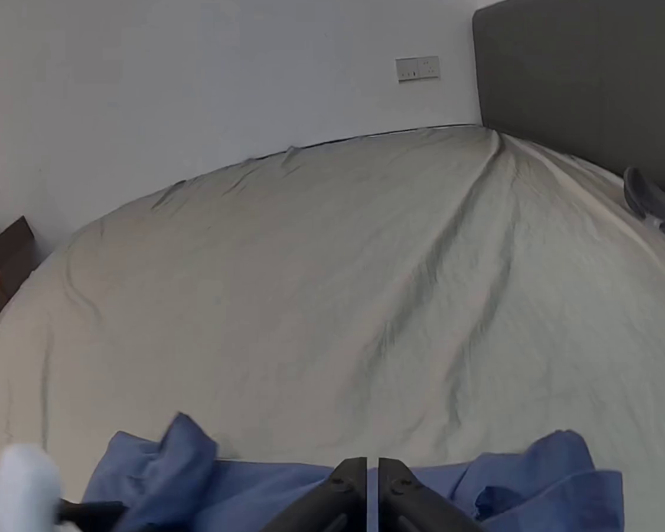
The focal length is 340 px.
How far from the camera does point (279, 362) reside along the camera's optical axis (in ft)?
1.130

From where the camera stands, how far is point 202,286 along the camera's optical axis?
1.749 feet

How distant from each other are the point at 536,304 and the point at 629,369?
0.128 meters

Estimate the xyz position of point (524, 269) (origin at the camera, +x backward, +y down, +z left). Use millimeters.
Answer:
(-382, -3, -242)

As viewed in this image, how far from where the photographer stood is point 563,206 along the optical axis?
1.670 feet

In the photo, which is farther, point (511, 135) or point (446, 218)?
point (511, 135)

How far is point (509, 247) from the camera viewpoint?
432 millimetres

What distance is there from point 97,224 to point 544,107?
1773mm

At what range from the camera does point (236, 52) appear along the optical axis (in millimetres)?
1142

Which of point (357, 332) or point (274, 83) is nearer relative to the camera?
point (357, 332)

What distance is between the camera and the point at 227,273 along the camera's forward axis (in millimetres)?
548

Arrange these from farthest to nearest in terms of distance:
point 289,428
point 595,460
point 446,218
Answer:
point 446,218 > point 289,428 > point 595,460

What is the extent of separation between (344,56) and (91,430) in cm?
137.9

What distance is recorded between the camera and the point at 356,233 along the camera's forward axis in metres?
0.559

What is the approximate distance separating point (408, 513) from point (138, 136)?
1.594m

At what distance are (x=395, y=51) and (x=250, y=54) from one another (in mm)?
558

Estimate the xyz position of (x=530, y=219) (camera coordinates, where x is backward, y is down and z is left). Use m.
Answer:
(-0.490, -0.088, -0.321)

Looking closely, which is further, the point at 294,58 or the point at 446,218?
the point at 294,58

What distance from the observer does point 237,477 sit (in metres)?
0.216

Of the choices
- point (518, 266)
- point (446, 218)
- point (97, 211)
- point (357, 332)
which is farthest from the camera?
point (97, 211)

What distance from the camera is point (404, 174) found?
0.780 metres

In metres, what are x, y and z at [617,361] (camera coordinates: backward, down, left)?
(-0.232, 0.081, -0.272)

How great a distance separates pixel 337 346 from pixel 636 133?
75.2cm
